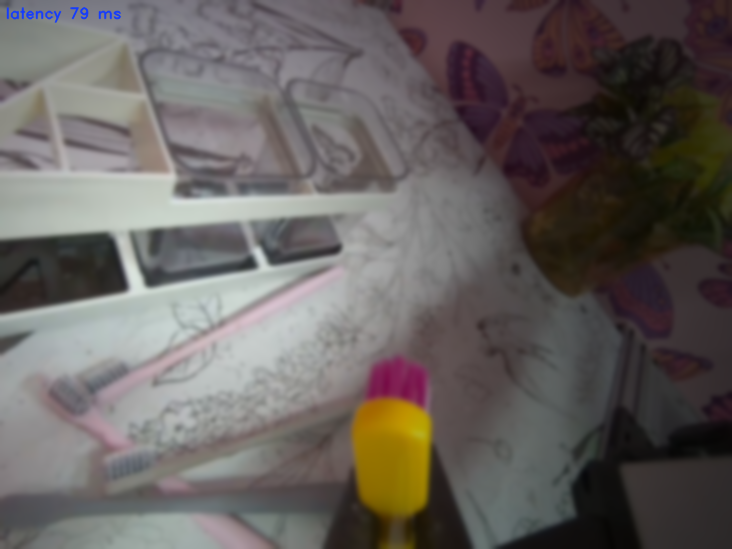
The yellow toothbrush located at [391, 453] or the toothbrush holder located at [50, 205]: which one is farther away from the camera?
toothbrush holder

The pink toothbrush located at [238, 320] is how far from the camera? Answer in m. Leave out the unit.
0.258

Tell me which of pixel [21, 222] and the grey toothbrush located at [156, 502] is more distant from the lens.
grey toothbrush located at [156, 502]

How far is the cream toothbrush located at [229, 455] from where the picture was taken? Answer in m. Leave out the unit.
0.222

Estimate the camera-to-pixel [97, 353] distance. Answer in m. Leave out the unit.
0.220

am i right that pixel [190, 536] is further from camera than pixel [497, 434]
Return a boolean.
false

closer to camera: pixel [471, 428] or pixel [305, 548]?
pixel [305, 548]

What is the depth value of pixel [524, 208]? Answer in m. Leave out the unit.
0.622

